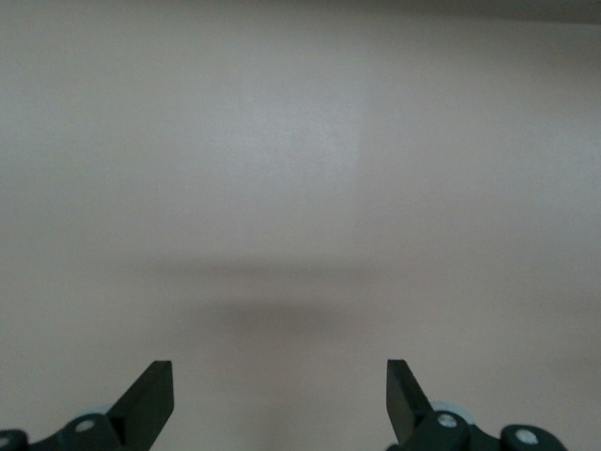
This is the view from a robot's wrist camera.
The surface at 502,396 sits 65.3 centimeters from the camera.
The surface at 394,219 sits 60.9 centimeters from the camera.
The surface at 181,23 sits 55.8 centimeters from the camera.
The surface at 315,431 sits 63.8 centimeters from the camera.
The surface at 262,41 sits 56.9 centimeters from the camera.
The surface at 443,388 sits 64.4 centimeters from the camera.
